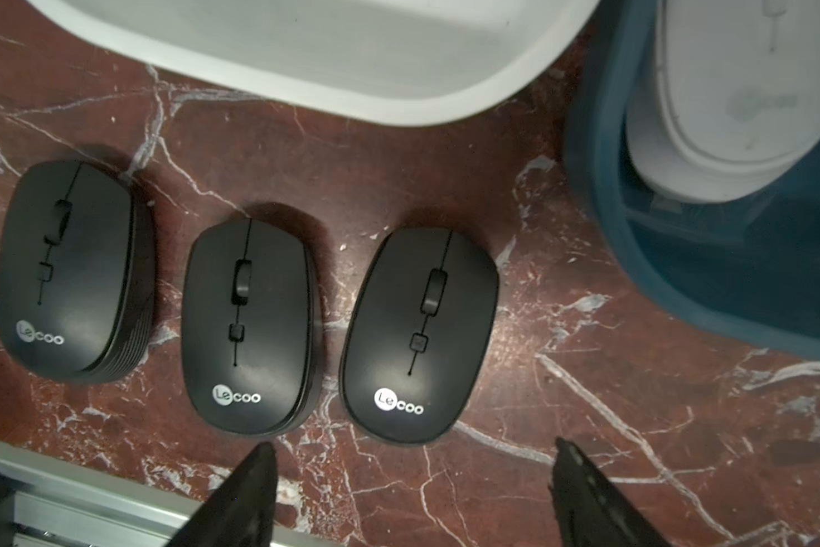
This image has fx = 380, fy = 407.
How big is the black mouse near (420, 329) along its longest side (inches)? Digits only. 3.4
